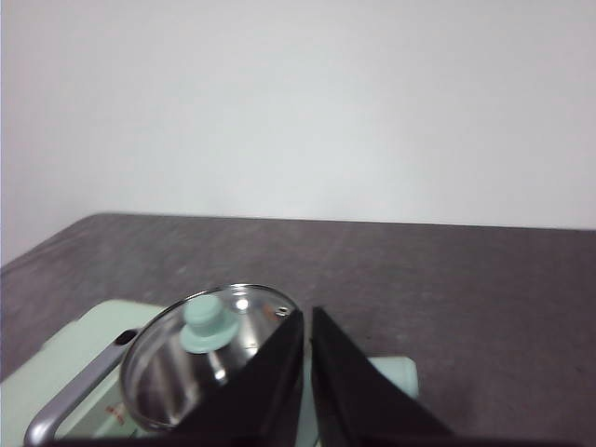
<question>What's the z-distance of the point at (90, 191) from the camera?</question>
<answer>Around 107 cm.</answer>
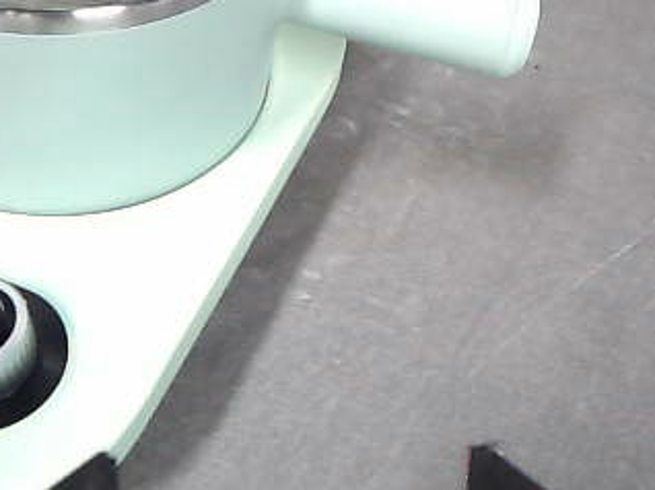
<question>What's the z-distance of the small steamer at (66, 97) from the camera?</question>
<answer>Around 26 cm.</answer>
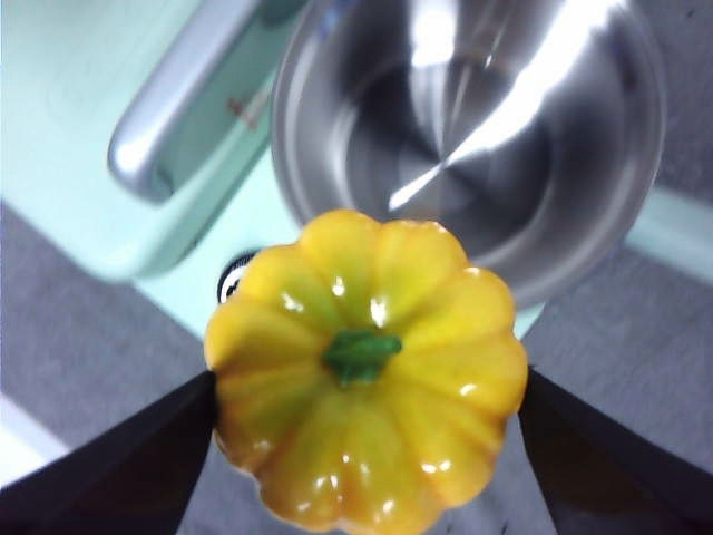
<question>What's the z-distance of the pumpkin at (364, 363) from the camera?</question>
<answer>Around 10 cm.</answer>
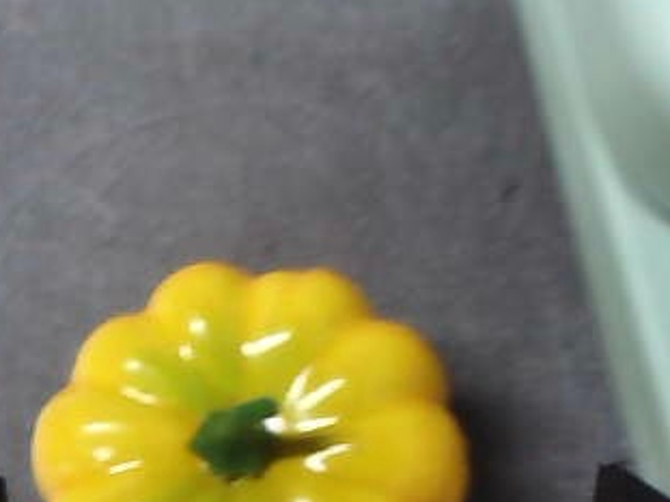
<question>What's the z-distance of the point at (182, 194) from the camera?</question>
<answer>Around 24 cm.</answer>
